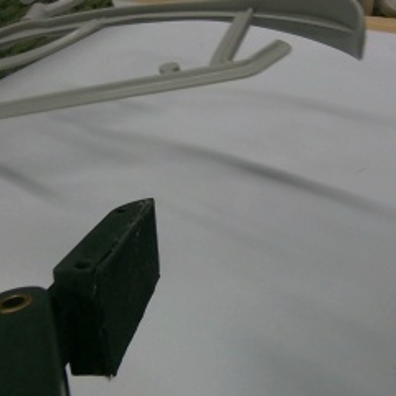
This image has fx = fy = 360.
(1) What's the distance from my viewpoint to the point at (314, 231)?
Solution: 19.8 cm.
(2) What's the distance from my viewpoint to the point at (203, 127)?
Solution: 29.4 cm.
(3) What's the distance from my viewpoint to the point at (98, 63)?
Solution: 42.6 cm.
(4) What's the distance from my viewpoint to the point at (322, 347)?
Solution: 15.3 cm.
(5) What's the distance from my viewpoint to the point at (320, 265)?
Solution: 18.3 cm.
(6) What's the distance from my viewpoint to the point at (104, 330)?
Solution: 7.0 cm.
